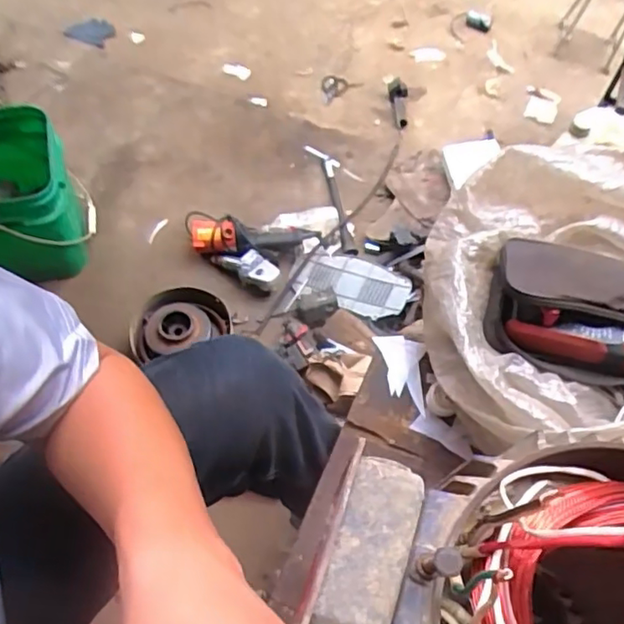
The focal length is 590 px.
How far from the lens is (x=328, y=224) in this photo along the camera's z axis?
1749mm

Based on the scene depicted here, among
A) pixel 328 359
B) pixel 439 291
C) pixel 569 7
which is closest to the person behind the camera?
pixel 439 291

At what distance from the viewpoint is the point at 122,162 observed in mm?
1929

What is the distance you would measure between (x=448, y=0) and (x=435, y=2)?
0.181 feet

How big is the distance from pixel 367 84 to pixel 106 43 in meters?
0.994

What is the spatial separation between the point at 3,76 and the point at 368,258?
143.9 centimetres

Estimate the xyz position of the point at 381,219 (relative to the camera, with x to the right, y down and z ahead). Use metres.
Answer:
(0.203, -0.263, 1.745)

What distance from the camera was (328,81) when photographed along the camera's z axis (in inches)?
86.36

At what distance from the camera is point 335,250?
67.97 inches

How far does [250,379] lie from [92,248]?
1.551m

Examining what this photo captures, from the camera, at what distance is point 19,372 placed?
338 mm

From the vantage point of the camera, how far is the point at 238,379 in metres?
0.472

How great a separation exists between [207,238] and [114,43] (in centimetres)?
112.9

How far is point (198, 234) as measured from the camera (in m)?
1.697

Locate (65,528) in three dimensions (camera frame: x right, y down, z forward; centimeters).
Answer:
(-23.5, 20.6, 54.5)

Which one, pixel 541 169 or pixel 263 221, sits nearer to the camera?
pixel 541 169

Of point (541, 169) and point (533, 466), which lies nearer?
point (533, 466)

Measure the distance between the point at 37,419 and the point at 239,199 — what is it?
1.489 m

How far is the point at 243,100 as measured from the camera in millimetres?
2171

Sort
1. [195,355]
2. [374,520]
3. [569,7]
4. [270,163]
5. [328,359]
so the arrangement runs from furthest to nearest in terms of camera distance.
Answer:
[569,7] > [270,163] > [328,359] > [195,355] > [374,520]

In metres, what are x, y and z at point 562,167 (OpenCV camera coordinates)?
(0.255, -0.145, 0.614)

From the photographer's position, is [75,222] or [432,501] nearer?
[432,501]

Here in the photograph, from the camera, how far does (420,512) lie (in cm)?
33.7
